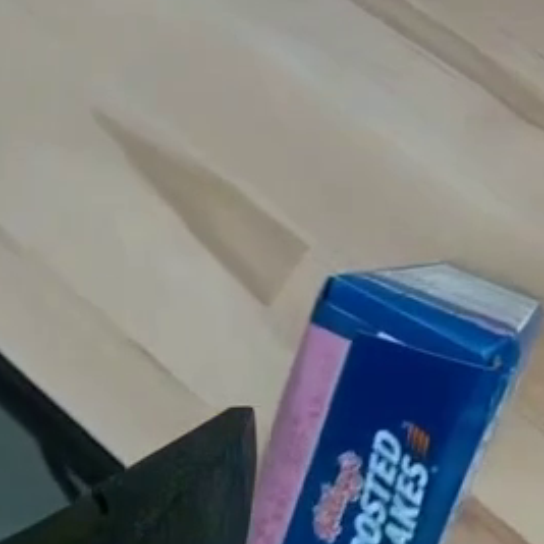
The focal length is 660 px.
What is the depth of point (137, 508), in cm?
7.0
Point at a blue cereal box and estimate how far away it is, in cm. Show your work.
Pixel: (418, 337)
Endpoints: (280, 405), (466, 484)
Apparent span = √((466 − 280)² + (484 − 405)²) = 202 px
Physical span ≈ 4.0 cm
Distance from the camera = focal length × physical span / apparent span = 660 × 4.0 / 202 = 13.1 cm
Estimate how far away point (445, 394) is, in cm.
12.3
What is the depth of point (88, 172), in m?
0.29
